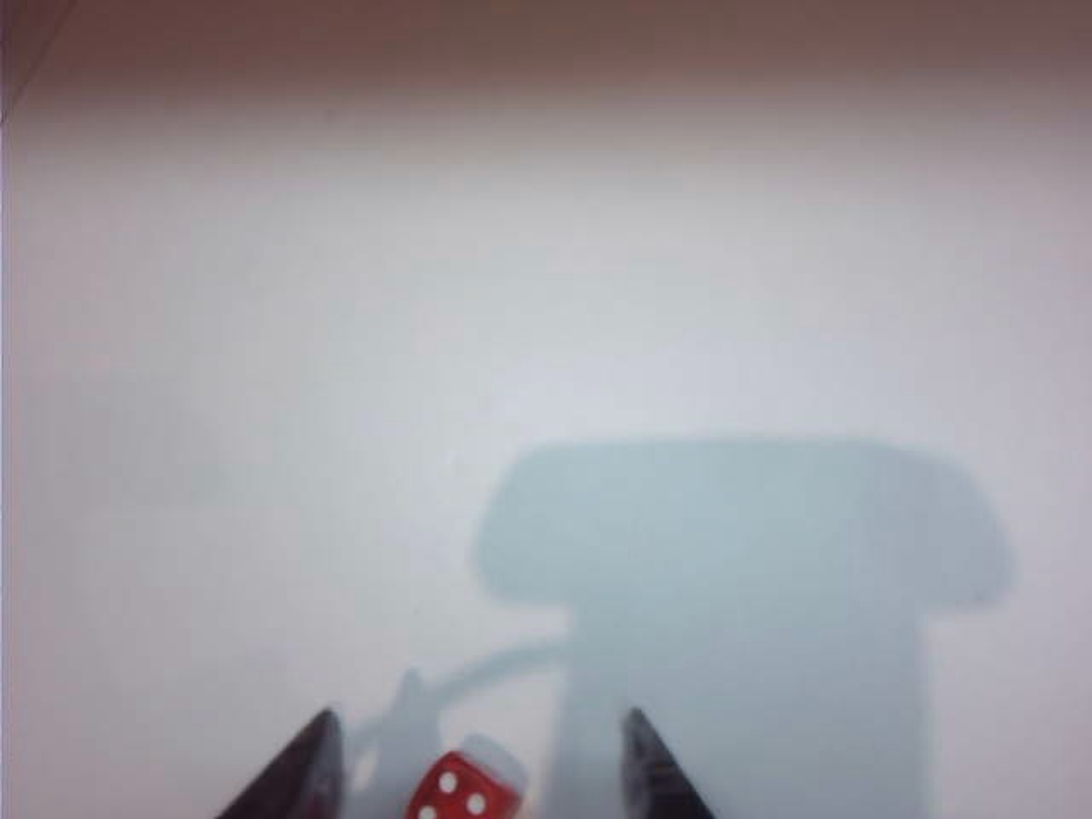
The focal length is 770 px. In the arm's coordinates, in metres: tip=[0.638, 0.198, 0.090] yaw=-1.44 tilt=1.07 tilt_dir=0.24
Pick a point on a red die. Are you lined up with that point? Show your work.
Red die: at (463, 790)
Where the gripper would land if lowered vertically: (538, 740)
Offset right in the picture ≈ -0.008 m
Offset up in the picture ≈ -0.007 m
Picture right, in the arm's axes = (cos(yaw), sin(yaw)) = (cos(-1.44), sin(-1.44)) = (0.130, -0.991)
Picture up, in the arm's axes = (-sin(yaw), cos(yaw)) = (0.991, 0.130)
Move = offset right * picture right + offset up * picture up = -0.008 * (0.130, -0.991) + (-0.007) * (0.991, 0.130) = (-0.008, 0.007) m
Goal = tip + move = (0.638, 0.198) + (-0.008, 0.007) = (0.630, 0.205) m
Length of the move = sqrt((-0.008)^2 + 0.007^2) = 0.011 m
Lined up (within 0.02 m)? 0.011 < 0.02, so yes
